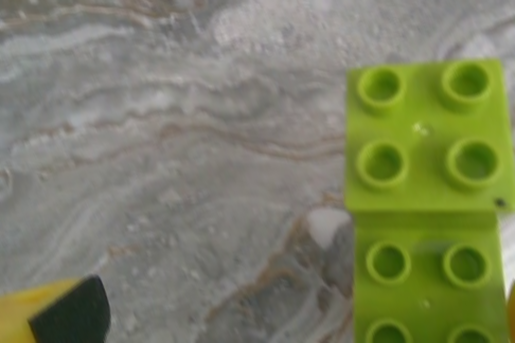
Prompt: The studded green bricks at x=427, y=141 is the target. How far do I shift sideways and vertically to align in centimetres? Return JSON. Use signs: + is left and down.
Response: {"left_cm": -2.6, "down_cm": -3.4}

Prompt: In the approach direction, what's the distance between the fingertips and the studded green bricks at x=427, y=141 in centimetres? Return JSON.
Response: {"answer_cm": 1.2}

